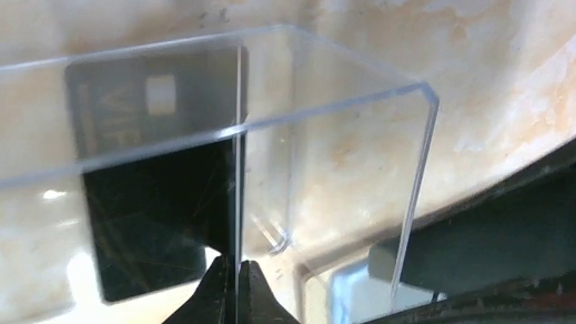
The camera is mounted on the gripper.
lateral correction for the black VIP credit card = left
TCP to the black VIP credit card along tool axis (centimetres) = 4
